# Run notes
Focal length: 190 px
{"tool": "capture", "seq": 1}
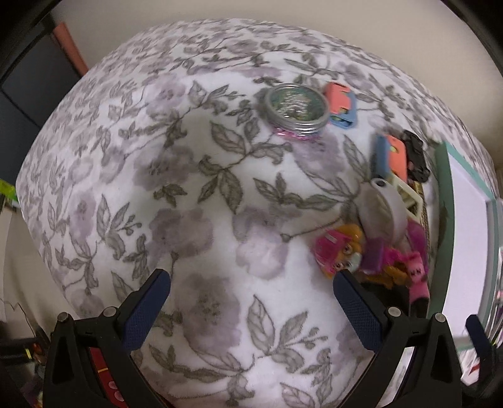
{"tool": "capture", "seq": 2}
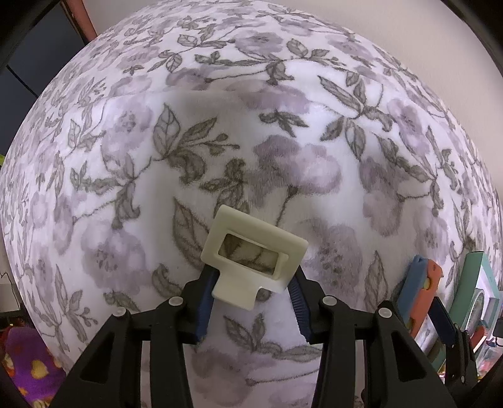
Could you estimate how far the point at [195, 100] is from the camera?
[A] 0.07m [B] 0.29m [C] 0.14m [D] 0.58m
[C] 0.14m

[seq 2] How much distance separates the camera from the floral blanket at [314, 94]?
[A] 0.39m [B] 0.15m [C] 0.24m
[B] 0.15m

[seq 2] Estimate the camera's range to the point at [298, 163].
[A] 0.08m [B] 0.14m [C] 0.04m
[B] 0.14m

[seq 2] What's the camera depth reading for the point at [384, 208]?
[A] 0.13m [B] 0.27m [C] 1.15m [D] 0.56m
[A] 0.13m

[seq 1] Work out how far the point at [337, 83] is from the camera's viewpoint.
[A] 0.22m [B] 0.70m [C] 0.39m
[A] 0.22m

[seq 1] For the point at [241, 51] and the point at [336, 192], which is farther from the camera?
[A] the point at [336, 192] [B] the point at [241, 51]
[B] the point at [241, 51]

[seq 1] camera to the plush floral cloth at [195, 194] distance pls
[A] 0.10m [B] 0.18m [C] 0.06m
[B] 0.18m

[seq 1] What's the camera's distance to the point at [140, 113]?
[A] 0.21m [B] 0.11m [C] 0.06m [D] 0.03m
[A] 0.21m

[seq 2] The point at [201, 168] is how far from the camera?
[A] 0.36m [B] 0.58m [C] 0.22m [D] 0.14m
[D] 0.14m

